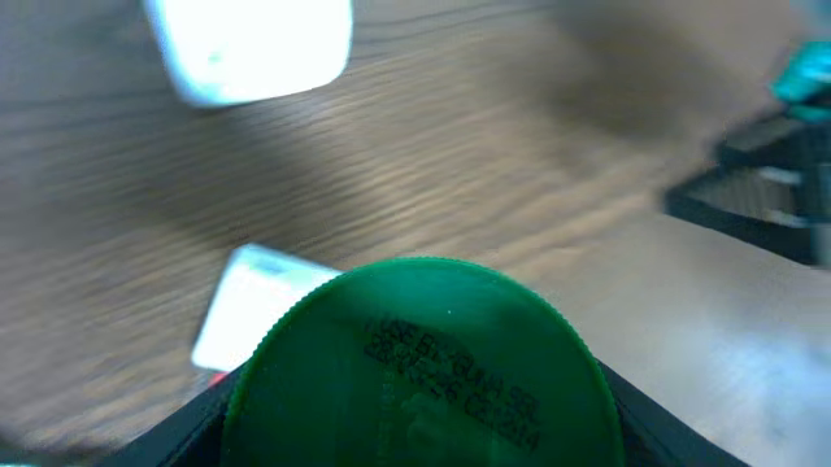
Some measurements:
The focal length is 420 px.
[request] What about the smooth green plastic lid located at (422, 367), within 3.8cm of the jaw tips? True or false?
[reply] True
